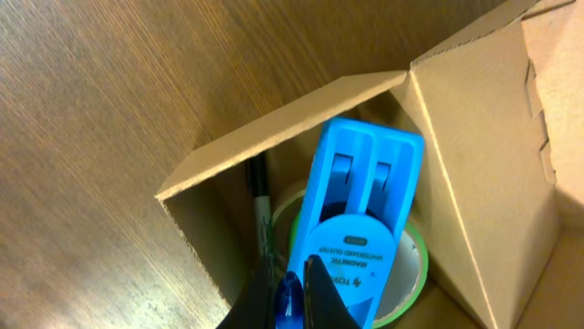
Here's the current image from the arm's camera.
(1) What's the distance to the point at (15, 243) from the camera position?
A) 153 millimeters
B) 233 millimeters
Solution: B
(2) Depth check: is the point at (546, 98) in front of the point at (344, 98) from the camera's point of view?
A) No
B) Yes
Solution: A
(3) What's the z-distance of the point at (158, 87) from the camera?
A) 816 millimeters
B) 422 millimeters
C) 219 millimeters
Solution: C
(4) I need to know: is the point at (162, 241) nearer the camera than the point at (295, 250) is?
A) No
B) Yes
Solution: A
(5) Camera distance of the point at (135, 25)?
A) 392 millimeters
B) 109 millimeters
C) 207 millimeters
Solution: C
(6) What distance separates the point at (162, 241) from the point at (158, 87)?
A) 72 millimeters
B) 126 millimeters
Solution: B
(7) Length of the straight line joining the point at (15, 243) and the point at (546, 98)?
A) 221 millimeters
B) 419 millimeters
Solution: B
